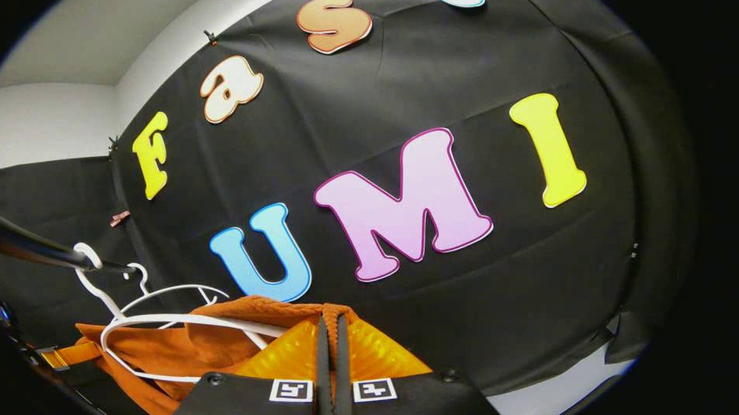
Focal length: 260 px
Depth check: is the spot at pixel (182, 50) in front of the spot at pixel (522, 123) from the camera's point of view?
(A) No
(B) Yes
A
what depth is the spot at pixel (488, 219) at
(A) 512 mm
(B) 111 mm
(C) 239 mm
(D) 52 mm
A
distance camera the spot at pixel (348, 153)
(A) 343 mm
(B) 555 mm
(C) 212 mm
B
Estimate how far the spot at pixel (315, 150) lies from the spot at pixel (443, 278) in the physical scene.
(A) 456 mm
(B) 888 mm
A
